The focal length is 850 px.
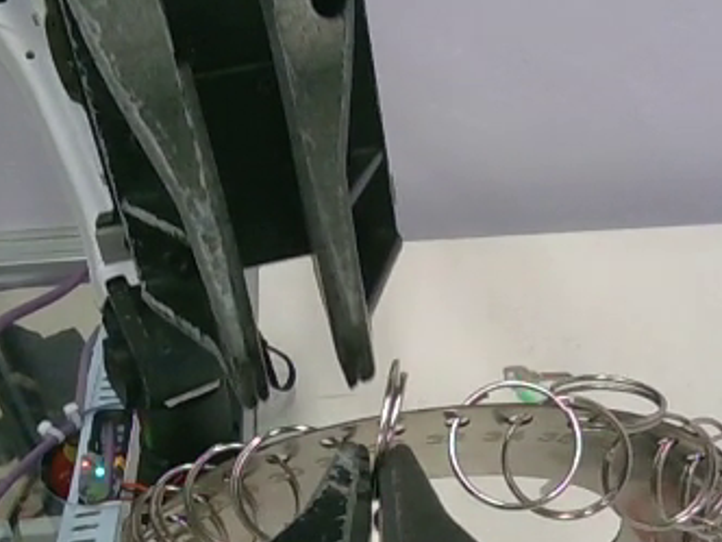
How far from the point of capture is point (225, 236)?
0.164 metres

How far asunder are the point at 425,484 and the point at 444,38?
0.694 m

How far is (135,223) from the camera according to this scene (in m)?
0.210

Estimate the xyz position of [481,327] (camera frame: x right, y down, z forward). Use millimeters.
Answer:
(101, 48, 701)

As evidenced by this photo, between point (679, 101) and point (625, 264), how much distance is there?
0.173m

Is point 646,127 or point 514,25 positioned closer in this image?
point 514,25

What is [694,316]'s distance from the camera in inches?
27.89

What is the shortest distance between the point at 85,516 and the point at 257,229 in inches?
15.74

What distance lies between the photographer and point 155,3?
0.589 ft

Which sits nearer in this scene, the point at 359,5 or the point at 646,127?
the point at 359,5

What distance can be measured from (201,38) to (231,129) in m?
0.022

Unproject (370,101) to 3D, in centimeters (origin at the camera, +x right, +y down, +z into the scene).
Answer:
(0.3, -4.1, 21.4)

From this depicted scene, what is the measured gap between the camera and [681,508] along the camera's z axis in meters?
0.160

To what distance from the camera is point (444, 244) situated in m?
0.807

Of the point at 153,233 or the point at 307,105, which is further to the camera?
the point at 153,233

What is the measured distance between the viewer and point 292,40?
0.179 m

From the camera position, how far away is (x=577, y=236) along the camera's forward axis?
0.816 meters

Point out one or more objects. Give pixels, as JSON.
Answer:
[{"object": "keyring", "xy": [453, 432]}]
